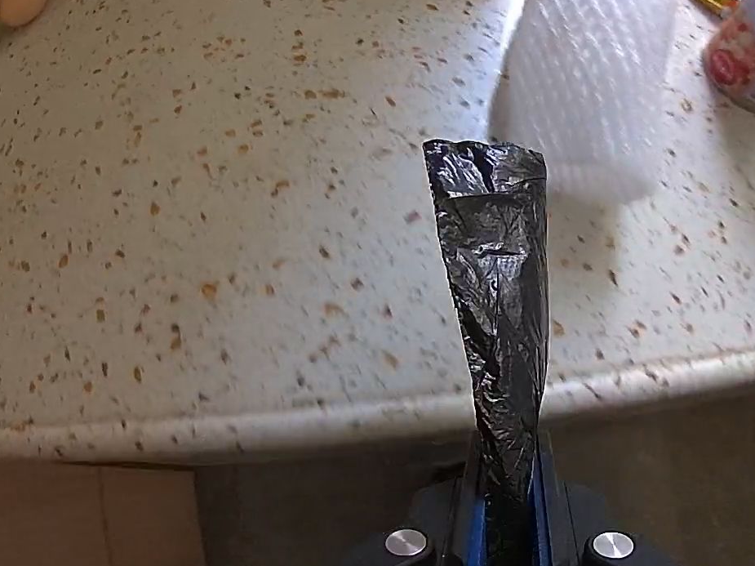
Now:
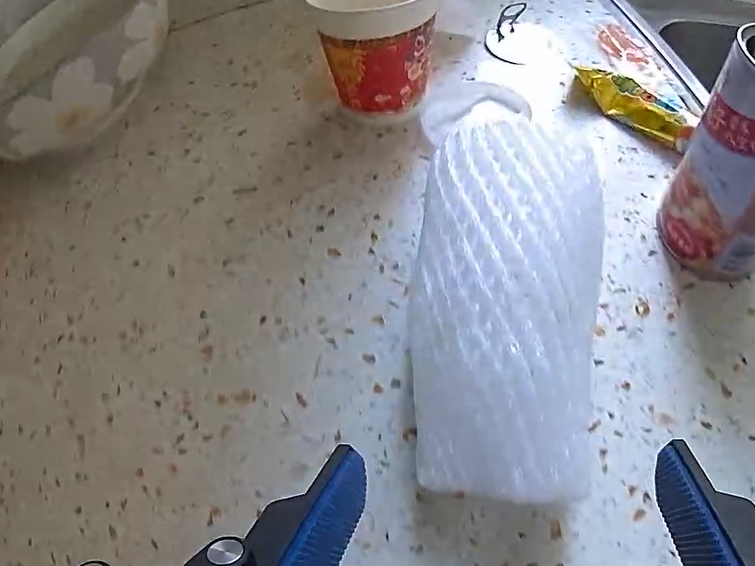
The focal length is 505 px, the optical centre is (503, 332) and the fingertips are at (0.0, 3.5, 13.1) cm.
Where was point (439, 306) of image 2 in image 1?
[556, 22]
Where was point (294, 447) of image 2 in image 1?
[378, 135]
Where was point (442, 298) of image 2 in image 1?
[560, 17]
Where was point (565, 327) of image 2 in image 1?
[653, 56]
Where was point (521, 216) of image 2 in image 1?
out of view
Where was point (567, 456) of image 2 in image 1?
[648, 142]
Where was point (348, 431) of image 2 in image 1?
[433, 129]
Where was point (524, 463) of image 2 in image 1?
[617, 134]
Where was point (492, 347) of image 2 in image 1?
[601, 48]
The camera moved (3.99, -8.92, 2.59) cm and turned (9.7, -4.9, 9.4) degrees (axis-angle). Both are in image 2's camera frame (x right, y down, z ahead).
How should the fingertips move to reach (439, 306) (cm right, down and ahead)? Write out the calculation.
Same point in image 1: (556, 22)
Lens distortion: too large to triangulate
Depth by eye ≈ 16.8 cm
Right of the camera = (x − centre x) × depth / focal length = (439 − 503) × 16.8 / 505 = -2.1 cm
Down from the camera = (y − centre y) × depth / focal length = (306 − 332) × 16.8 / 505 = -0.9 cm
Offset = (right, down, depth) − fingertips = (-2.1, -0.9, 16.8) − (0.0, 3.5, 13.1) = (-2.1, -4.4, 3.7) cm
Between the fingers? no
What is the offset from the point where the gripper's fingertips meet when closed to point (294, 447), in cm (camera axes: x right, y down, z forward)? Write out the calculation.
Same point in image 1: (378, 135)
Lens distortion: too large to triangulate
Depth by eye ≈ 19.3 cm
Right of the camera ≈ -8.7 cm
Down from the camera ≈ 4.8 cm
Offset = (right, down, depth) − fingertips = (-8.7, 4.8, 19.3) − (0.0, 3.5, 13.1) = (-8.7, 1.3, 6.2) cm
Between the fingers? no
